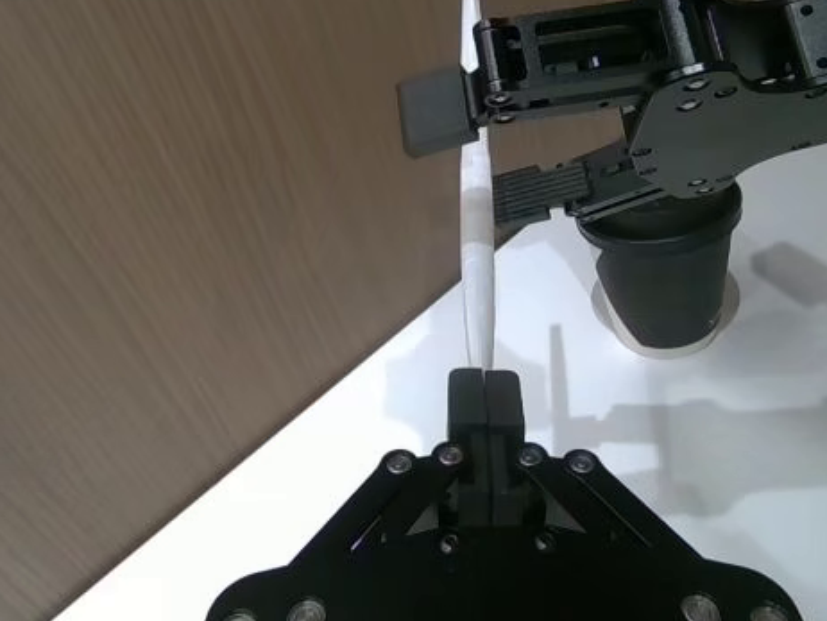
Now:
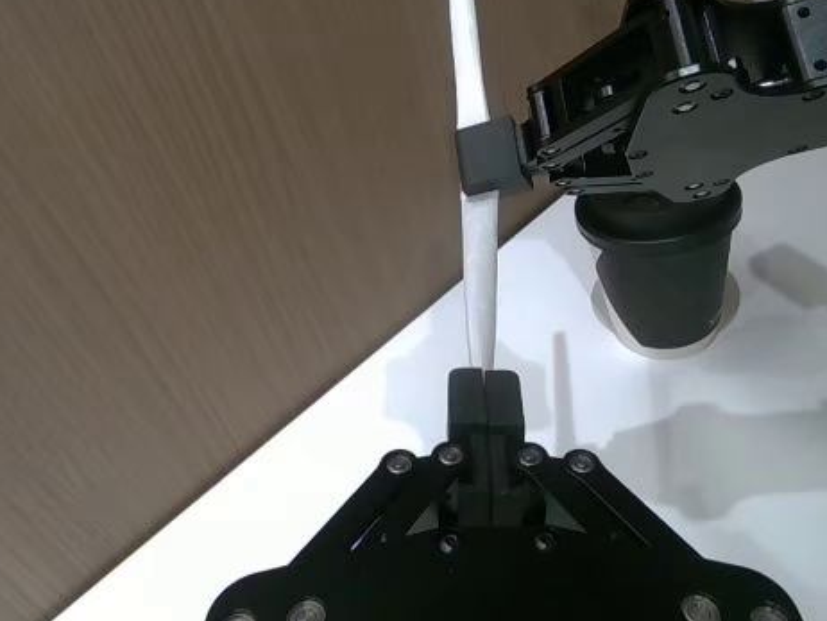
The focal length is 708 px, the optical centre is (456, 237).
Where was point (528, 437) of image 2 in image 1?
[528, 437]
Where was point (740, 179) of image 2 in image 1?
[740, 178]
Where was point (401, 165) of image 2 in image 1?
[401, 164]
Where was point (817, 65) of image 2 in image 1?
[819, 63]
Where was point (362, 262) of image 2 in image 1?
[362, 261]
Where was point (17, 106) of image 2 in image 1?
[14, 106]
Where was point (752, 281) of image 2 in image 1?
[753, 280]
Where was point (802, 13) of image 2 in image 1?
[805, 11]
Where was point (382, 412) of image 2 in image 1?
[381, 411]
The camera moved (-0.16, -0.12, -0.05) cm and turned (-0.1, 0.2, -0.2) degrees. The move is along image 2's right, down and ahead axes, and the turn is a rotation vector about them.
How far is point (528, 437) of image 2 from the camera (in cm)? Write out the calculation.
Match in image 1: (528, 437)
Lens distortion: small
Corrected for the turn = (528, 437) rotated by (0.1, -0.2, 0.2) degrees = (525, 436)
Disparity in x = 525 - 528 = -3 px, too small to triangulate
Depth by eye ≈ 39.0 cm
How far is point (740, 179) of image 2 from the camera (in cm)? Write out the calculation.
Match in image 1: (740, 178)
Lens distortion: small
Corrected for the turn = (740, 178) rotated by (0.1, -0.2, 0.2) degrees = (737, 178)
Disparity in x = 737 - 740 = -3 px, too small to triangulate
Depth by eye ≈ 55.5 cm
